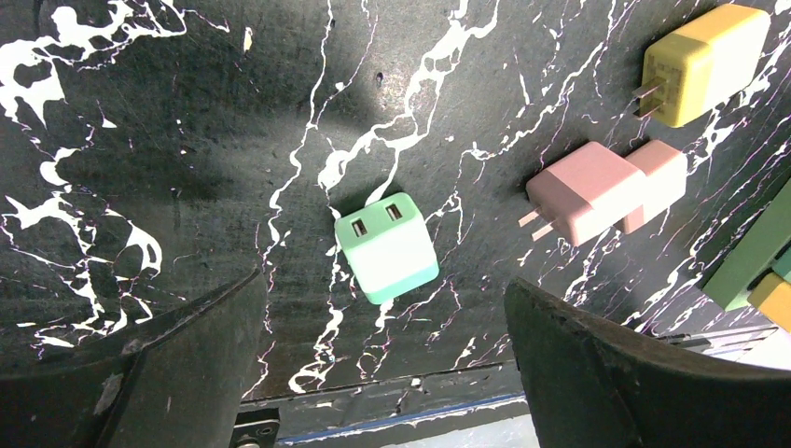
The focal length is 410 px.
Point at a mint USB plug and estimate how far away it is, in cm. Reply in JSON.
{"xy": [382, 237], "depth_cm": 18.5}
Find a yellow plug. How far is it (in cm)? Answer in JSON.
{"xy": [701, 60], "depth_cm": 18.0}
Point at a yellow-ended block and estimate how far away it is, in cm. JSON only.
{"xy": [770, 296], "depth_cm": 38.8}
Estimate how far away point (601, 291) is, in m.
0.357
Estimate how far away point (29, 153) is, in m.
0.136
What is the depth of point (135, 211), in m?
0.162
